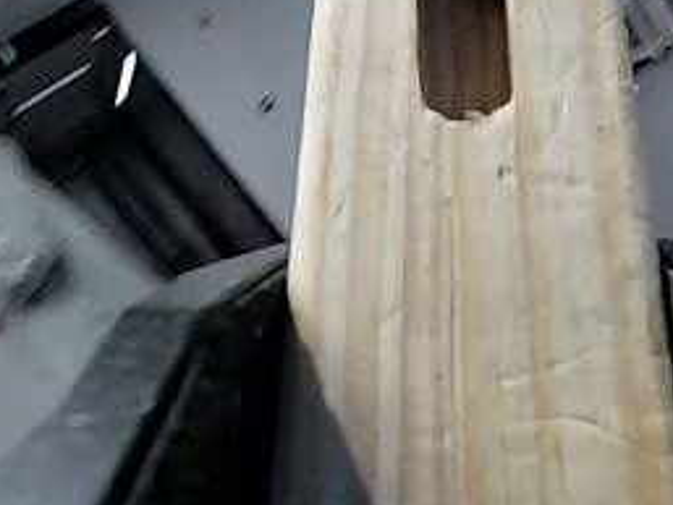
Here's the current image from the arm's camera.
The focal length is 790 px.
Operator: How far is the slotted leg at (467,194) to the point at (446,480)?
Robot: 2.9 cm
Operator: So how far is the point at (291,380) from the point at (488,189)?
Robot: 2.7 cm
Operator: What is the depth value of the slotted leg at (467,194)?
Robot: 8.2 cm
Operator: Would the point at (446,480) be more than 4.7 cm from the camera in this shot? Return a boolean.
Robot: True
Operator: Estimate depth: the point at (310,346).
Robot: 8.0 cm
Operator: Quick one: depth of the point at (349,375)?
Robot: 7.7 cm
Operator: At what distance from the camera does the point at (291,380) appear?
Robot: 8.1 cm
